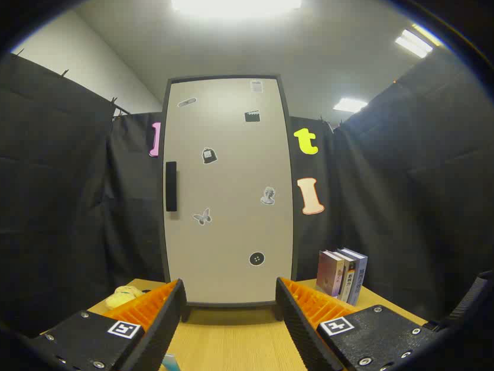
For my lab report, what is the width of the tall light-grey cabinet? (in meters) Round it. approximately 0.34 m
Camera distance of the tall light-grey cabinet? (in meters) Round it. approximately 0.50 m
Determine the distance from the tall light-grey cabinet at (228, 193) to the dark vertical handle at (171, 186). (in meters) Round it. approximately 0.15 m
